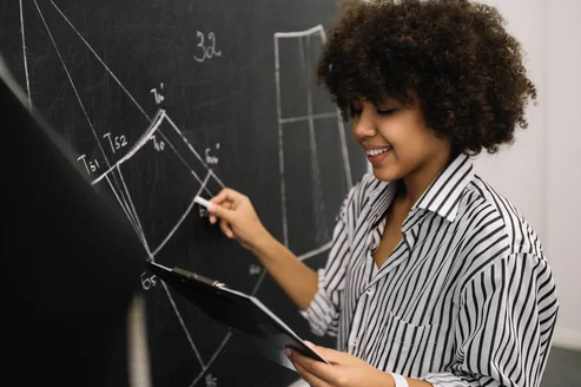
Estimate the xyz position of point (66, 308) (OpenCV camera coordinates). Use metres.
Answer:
(-0.35, 0.18, 0.90)

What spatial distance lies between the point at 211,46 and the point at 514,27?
6.12 ft

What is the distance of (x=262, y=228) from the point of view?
1.29 metres

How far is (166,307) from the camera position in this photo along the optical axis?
1179 millimetres

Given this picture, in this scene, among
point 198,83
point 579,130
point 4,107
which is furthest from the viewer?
point 579,130

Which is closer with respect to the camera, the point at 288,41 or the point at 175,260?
the point at 175,260

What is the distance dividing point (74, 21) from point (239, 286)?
70 centimetres

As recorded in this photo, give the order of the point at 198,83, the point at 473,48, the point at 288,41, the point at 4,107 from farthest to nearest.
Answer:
1. the point at 288,41
2. the point at 198,83
3. the point at 473,48
4. the point at 4,107

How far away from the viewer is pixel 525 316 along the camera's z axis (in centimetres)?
97

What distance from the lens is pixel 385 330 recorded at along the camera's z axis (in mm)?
1101

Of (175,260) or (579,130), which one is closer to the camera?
(175,260)

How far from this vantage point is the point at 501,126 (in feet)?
3.67

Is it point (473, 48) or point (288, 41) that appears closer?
point (473, 48)

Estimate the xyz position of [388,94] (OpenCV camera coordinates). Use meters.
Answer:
(0.18, -0.18, 1.06)

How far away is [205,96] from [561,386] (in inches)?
77.4

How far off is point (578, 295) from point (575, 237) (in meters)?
0.26

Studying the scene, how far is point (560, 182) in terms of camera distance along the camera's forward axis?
2.60m

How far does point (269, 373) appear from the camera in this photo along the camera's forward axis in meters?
1.50

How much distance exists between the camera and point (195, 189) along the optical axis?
1241mm

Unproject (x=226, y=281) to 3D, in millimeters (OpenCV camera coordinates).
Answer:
(-148, 203, 1353)

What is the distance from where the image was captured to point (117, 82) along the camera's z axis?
1057mm

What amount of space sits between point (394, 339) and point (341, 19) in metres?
0.65

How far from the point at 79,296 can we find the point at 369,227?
596 millimetres
